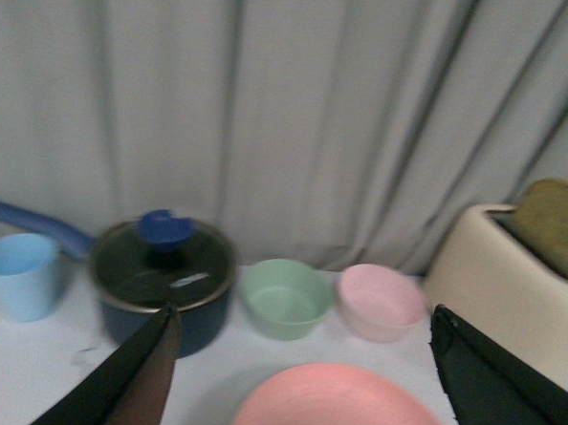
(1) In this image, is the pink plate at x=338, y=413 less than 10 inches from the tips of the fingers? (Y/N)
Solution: N
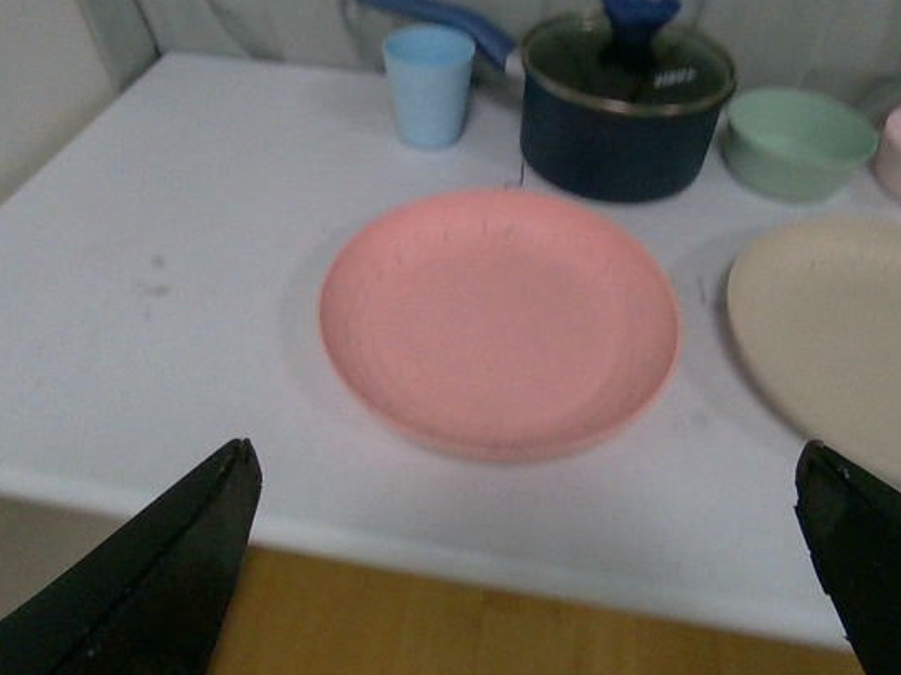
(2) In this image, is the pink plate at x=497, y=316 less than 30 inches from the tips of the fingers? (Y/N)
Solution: Y
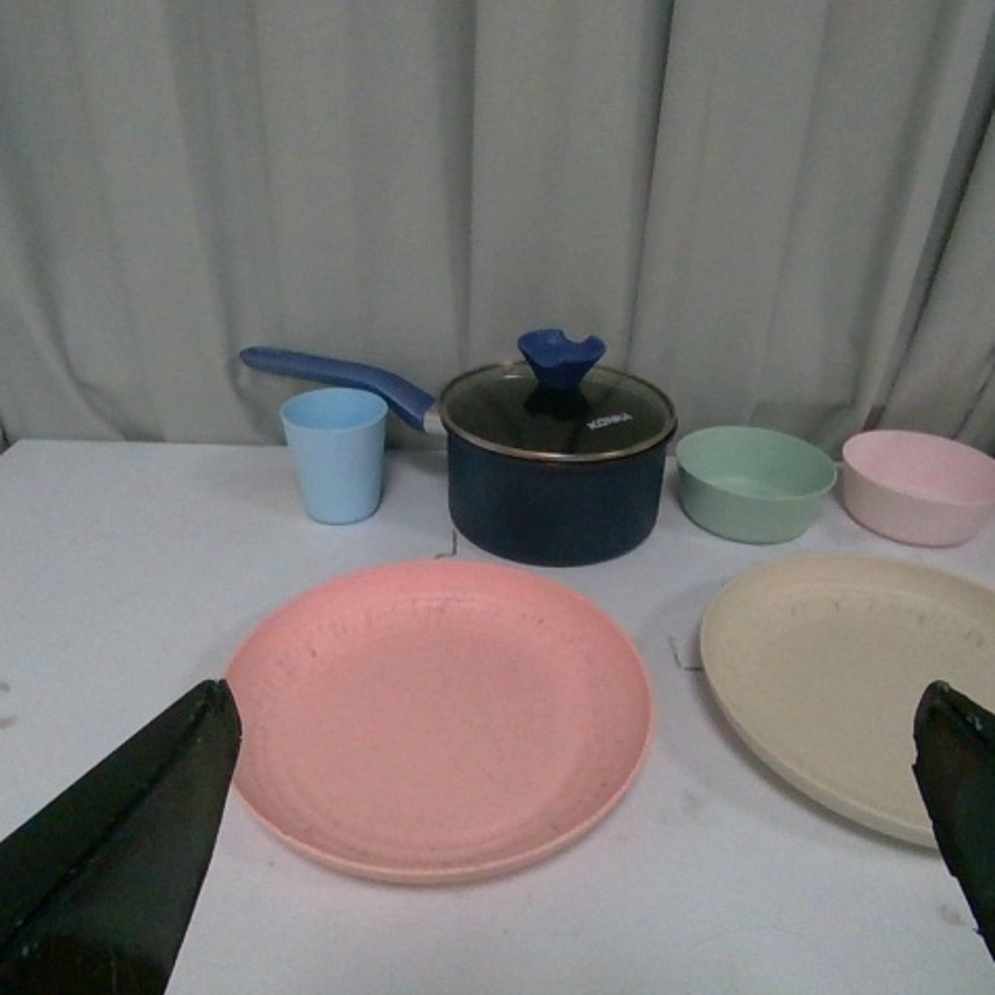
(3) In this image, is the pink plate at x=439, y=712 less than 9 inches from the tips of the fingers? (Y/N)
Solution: N
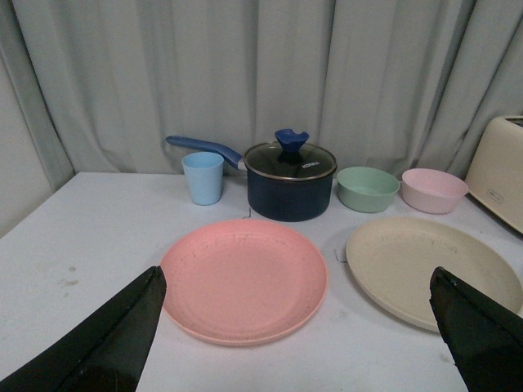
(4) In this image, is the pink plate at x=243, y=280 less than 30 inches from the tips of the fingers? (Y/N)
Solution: Y
